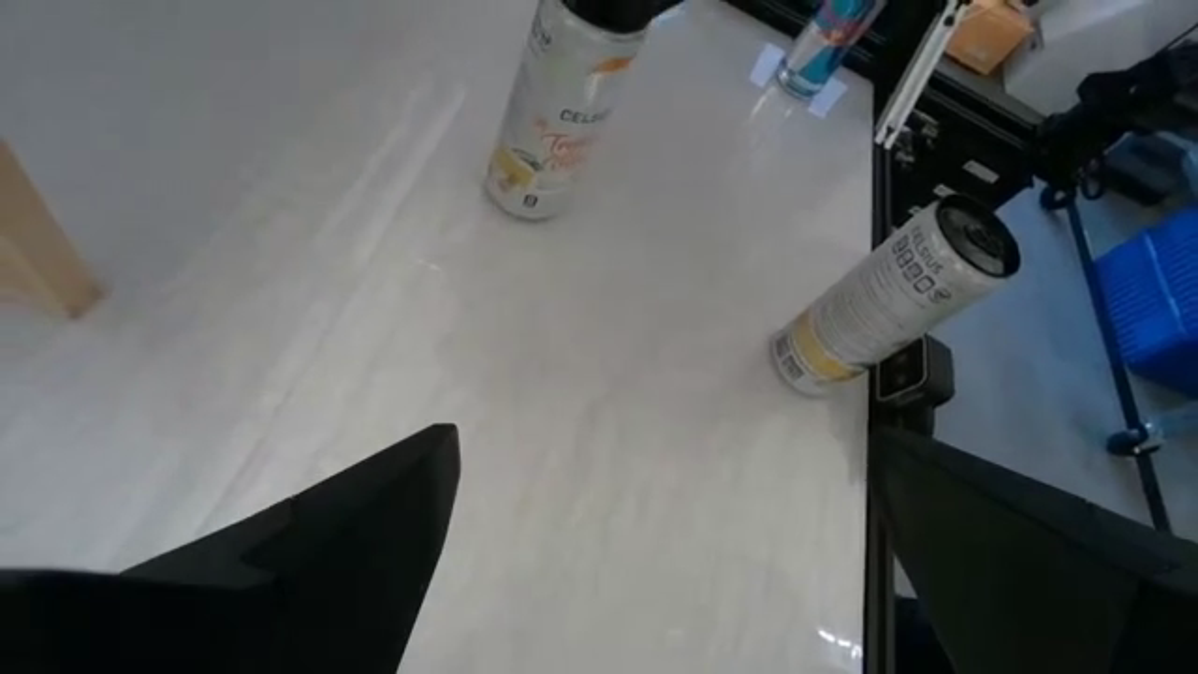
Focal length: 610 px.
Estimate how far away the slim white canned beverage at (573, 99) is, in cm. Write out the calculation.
Physical span ≈ 5.5 cm
Edge pixels: (519, 71), (607, 116)
Span in the image = √((607 − 519)² + (116 − 71)²) = 99 px
Distance = focal length × physical span ÷ span in the image = 610 × 5.5 ÷ 99 = 33.9 cm
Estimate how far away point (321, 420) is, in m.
0.31
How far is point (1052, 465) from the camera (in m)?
1.70
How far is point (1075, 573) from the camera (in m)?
0.06
